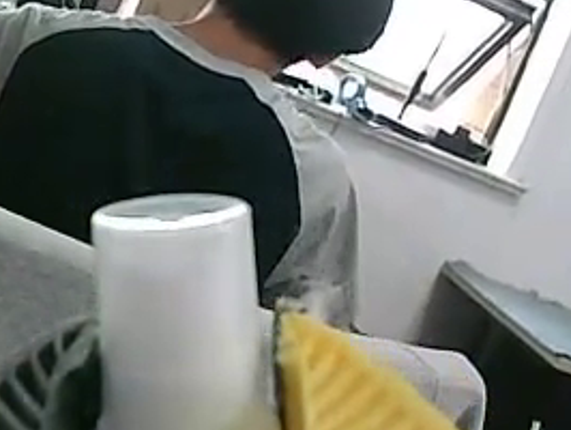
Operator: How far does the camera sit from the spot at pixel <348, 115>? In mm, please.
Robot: The camera is 2491 mm from the spot at pixel <348, 115>.
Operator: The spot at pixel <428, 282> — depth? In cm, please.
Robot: The spot at pixel <428, 282> sits about 264.9 cm away.
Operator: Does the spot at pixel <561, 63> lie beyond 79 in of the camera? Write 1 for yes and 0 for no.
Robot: 1
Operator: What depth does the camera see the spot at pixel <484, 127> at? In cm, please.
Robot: Looks like 266.7 cm.
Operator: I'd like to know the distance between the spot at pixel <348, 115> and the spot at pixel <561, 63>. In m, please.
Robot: Best guess: 0.578 m.
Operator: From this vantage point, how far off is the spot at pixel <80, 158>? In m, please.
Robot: About 0.825 m from the camera.
